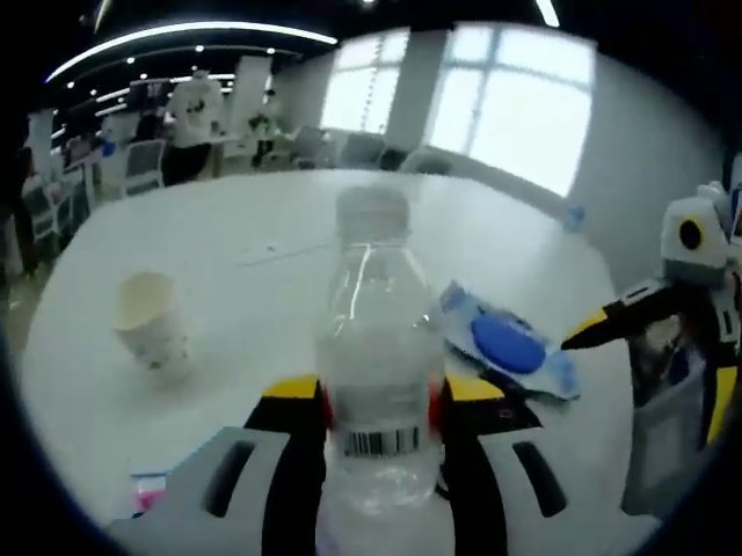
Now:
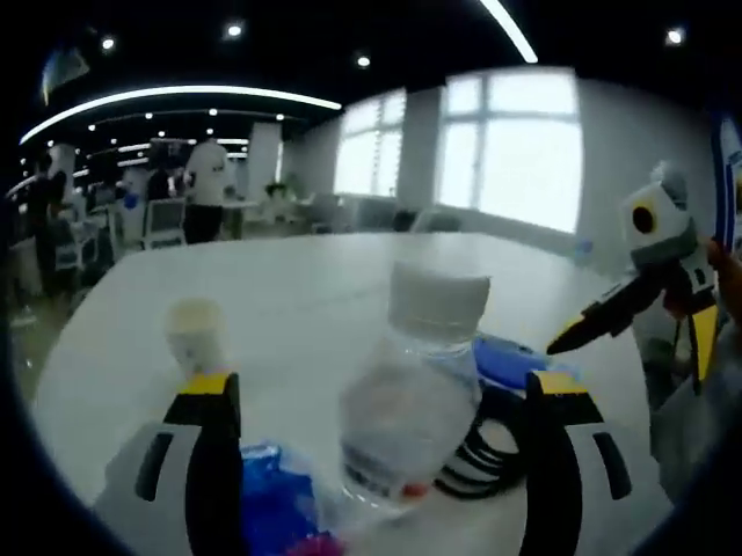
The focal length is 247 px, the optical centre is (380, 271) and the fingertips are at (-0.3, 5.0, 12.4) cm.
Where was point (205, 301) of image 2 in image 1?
[159, 274]
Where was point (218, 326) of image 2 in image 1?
[174, 305]
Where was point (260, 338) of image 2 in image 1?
[228, 303]
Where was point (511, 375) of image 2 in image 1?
[509, 357]
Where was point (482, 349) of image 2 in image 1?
[479, 320]
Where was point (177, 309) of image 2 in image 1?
[128, 292]
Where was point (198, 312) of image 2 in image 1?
[151, 294]
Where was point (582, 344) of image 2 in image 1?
[597, 344]
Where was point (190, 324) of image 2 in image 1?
[140, 312]
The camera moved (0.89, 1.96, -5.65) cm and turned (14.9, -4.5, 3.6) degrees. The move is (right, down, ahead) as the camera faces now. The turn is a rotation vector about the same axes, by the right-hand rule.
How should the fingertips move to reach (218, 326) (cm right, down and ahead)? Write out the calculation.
In image 1: (174, 305)
Lens distortion: significant, but it mostly cancels in the depth
Corrected for the turn = (174, 305) rotated by (-14.9, 4.5, -3.6) degrees = (195, 383)
Shift in y = 383 - 326 = 57 px
Pixels from centre = 383 - 271 = 112 px
Depth = (focal length * move down - pixels from centre * move ahead) / shift = (247 * 1.96 - 112 * (-5.65)) / 57 = (484.12 - (-632.8)) / 57 = 1116.92 / 57 = 19.6 cm
Right of the camera ≈ -15.6 cm
Down from the camera ≈ 5.2 cm
From the fingertips = (right, down, depth) - fingertips = (-15.6, 5.2, 19.6) - (-0.3, 5.0, 12.4) = (-15.3, 0.2, 7.2) cm
Would closing now pinch that exact spot? no
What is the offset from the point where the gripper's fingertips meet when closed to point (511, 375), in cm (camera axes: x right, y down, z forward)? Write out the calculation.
In image 1: (509, 357)
Lens distortion: too large to triangulate
Estimated depth ≈ 25.2 cm
Right of the camera ≈ 16.1 cm
Down from the camera ≈ 12.8 cm
From the fingertips = (right, down, depth) - fingertips = (16.1, 12.8, 25.2) - (-0.3, 5.0, 12.4) = (16.4, 7.8, 12.8) cm
Would closing now pinch that exact spot? no
